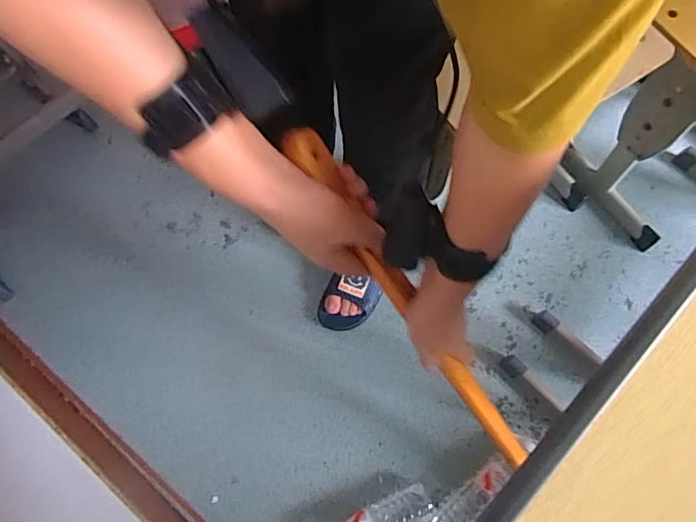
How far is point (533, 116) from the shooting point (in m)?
0.278

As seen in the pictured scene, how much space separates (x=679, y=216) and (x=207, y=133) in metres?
1.024

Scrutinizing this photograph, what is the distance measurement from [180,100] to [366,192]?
17.5 centimetres

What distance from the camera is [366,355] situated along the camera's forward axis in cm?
94.6

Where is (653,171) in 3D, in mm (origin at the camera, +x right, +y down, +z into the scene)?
(645, -188, 1046)

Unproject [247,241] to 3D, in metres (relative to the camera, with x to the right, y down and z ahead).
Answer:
(-0.199, -0.037, 1.043)

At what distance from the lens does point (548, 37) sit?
9.06 inches

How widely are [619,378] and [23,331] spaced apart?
1.072 meters

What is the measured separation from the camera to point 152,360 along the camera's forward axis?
0.971 m

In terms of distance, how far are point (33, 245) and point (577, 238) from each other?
42.83 inches

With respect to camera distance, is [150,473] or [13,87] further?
[13,87]

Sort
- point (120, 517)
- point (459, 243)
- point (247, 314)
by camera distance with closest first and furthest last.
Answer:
point (459, 243)
point (120, 517)
point (247, 314)

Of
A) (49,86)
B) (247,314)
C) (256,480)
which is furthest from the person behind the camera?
(49,86)

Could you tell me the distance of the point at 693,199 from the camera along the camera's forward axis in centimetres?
101.4

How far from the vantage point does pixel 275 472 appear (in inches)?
34.97

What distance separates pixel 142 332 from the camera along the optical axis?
994 millimetres

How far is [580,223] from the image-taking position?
1026 millimetres

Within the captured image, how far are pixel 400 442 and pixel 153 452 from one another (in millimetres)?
437

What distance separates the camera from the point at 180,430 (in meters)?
0.920

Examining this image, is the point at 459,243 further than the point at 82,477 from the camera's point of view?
No

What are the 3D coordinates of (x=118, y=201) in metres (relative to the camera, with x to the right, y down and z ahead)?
(-0.463, -0.118, 1.089)

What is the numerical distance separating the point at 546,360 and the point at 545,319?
8.0 centimetres
